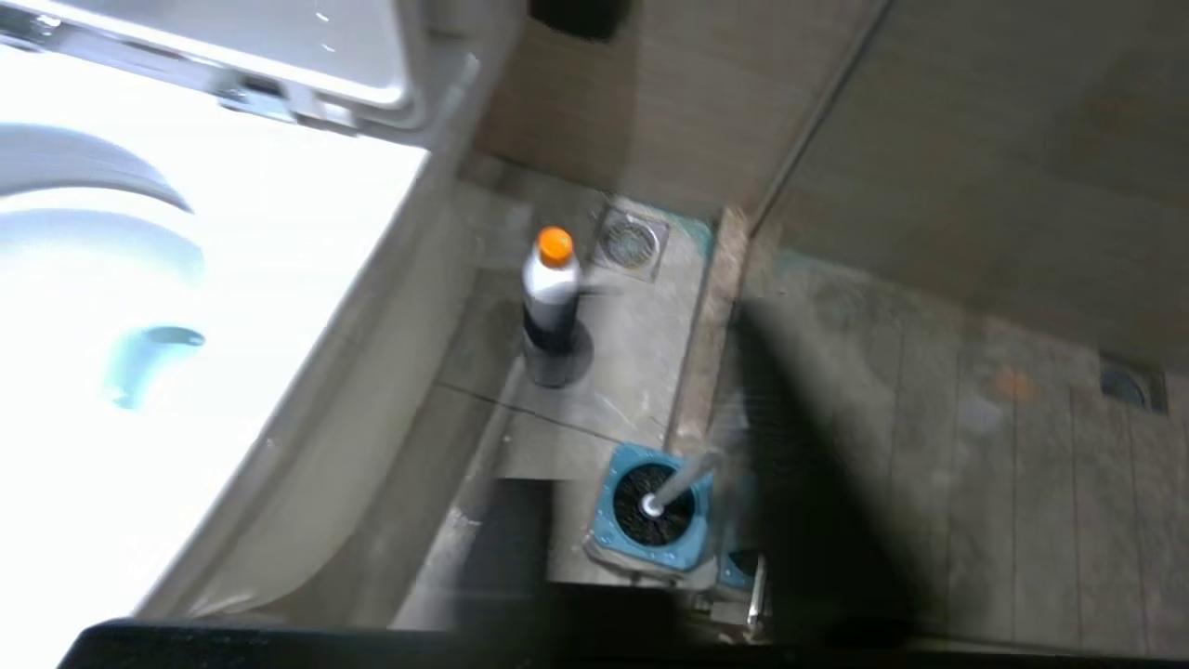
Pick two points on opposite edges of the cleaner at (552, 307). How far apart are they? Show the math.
Physical size ≈ 5.1 cm
Edge pixels: (524, 307), (577, 307)
Apparent size = 577 − 524 = 53 px
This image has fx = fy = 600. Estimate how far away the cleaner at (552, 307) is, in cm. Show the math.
Distance from the camera = focal length × physical size / apparent size = 600 × 5.1 / 53 = 57.7 cm
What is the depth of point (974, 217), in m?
0.675
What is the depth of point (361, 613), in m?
0.633
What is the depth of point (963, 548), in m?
0.694
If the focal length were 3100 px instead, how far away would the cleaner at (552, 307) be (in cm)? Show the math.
Distance from the camera = focal length × physical size / apparent size = 3100 × 5.1 / 53 = 298.3 cm
